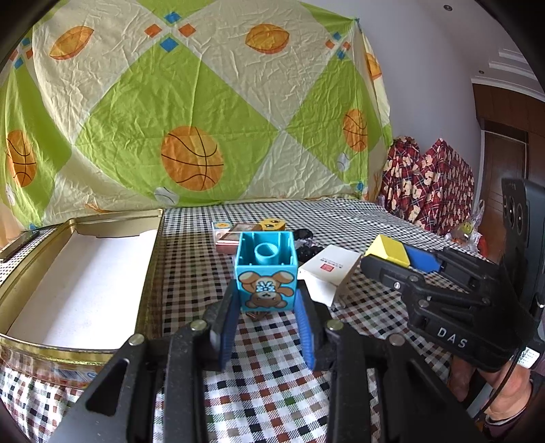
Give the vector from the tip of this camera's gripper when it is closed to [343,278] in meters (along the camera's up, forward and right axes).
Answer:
(-0.006, 0.041, 0.068)

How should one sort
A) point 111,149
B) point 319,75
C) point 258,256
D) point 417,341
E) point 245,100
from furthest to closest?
point 319,75, point 245,100, point 111,149, point 417,341, point 258,256

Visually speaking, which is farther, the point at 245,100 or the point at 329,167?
the point at 329,167

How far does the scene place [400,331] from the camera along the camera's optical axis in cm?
15.9

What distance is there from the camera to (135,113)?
0.344 meters

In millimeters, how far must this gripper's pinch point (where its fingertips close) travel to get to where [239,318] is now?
71

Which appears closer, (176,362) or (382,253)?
(176,362)

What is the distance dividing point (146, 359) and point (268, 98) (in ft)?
1.903

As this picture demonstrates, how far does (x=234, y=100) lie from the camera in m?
0.437

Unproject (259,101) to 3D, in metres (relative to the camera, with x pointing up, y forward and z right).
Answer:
(0.342, 0.465, -0.018)

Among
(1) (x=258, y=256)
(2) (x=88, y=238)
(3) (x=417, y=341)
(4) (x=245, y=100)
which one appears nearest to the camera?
(1) (x=258, y=256)

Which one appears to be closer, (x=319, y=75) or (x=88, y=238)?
(x=88, y=238)

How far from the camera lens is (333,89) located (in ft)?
1.766

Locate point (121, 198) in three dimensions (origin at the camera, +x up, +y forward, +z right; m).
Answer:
(0.086, 0.423, -0.363)

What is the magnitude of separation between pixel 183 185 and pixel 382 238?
443 mm

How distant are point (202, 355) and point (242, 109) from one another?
528mm

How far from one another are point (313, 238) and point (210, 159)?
304 mm

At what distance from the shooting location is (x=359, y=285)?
0.236 metres

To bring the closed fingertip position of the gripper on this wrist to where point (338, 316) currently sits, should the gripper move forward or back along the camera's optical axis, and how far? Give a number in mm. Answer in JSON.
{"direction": "forward", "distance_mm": 56}

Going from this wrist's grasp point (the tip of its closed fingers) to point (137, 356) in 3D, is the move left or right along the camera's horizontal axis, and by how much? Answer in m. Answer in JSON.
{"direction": "left", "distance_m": 0.048}

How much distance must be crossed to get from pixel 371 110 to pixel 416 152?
34.7 centimetres

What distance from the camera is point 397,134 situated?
743 millimetres

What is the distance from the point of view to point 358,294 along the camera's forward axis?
0.720 ft

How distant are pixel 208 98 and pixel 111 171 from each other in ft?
0.948

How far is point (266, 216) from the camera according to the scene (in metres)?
0.481

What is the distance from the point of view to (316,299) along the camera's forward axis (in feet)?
0.573

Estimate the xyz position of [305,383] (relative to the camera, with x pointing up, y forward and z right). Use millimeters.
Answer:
(-107, 118, 28)
